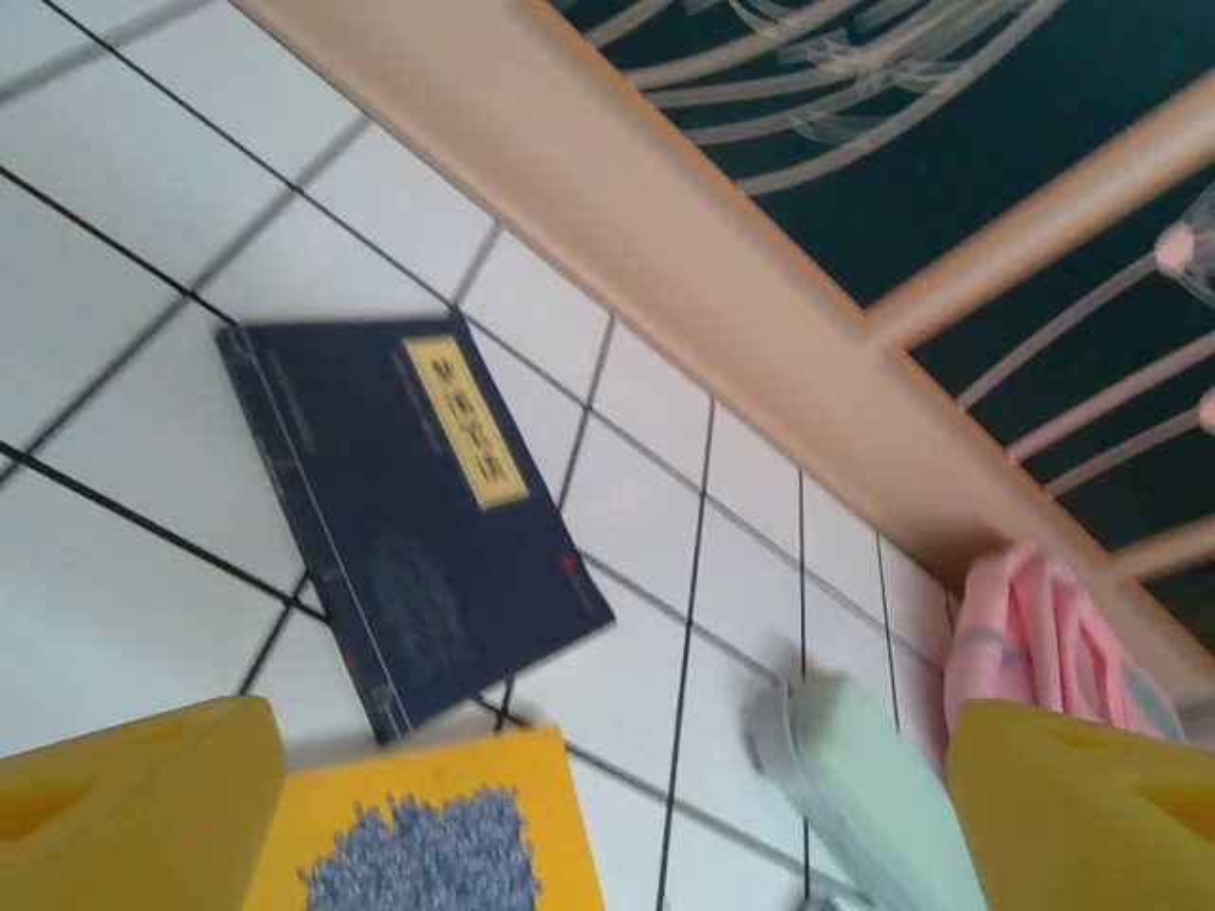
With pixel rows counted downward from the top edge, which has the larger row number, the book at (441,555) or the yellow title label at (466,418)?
The book.
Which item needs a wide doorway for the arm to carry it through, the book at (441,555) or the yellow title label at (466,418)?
The book.
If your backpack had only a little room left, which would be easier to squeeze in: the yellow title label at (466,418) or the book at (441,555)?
The yellow title label.
